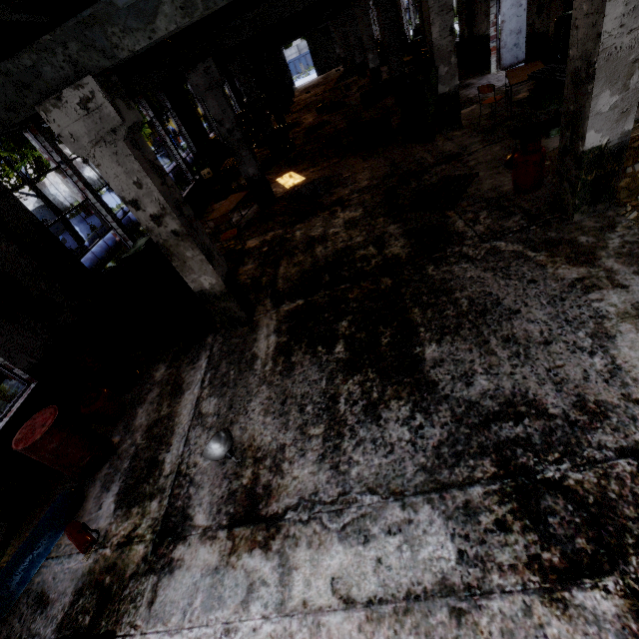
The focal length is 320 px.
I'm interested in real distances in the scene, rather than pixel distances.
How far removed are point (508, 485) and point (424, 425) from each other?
2.91 ft

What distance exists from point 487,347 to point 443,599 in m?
2.52

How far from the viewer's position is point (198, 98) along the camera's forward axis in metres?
16.2

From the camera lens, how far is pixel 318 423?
395 centimetres

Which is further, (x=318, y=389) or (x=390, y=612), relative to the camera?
(x=318, y=389)

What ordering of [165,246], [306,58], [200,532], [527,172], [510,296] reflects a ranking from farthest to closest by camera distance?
[306,58]
[527,172]
[165,246]
[510,296]
[200,532]

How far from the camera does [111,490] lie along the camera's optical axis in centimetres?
438

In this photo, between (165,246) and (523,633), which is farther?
(165,246)

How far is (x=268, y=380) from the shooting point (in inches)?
189

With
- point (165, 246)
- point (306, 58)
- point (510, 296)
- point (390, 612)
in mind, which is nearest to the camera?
point (390, 612)

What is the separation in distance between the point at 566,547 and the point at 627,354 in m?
2.01

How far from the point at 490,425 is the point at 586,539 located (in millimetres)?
1038

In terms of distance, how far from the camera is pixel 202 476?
4008 millimetres

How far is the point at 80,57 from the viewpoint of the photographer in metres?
3.47

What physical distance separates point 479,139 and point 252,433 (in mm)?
8910

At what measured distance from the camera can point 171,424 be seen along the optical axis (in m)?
4.87

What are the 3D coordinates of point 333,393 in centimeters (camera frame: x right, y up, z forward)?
(19, -97, 418)

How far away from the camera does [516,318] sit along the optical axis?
13.1 feet

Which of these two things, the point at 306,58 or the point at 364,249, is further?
the point at 306,58

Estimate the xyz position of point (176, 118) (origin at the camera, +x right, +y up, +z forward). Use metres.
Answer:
(-5.86, 8.24, 13.08)

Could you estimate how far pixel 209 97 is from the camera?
8586mm

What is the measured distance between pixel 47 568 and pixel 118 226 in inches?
277

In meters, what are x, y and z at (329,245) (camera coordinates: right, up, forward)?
(0.23, 1.66, 7.11)
